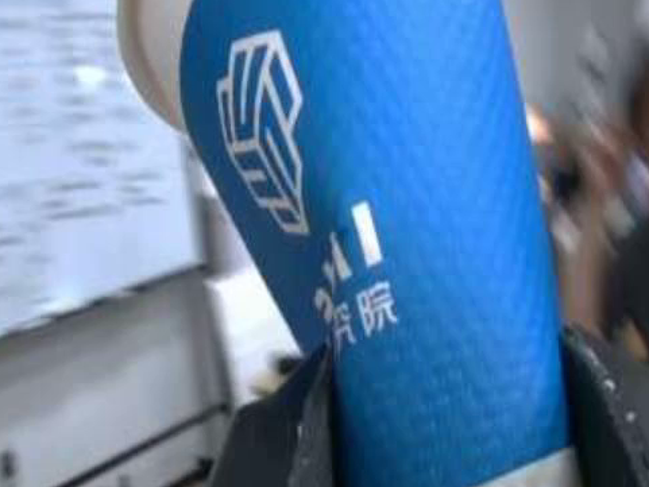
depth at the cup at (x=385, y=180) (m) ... 0.11
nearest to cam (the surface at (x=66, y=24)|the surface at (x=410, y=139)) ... surface at (x=410, y=139)
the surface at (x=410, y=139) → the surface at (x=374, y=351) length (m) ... 0.03
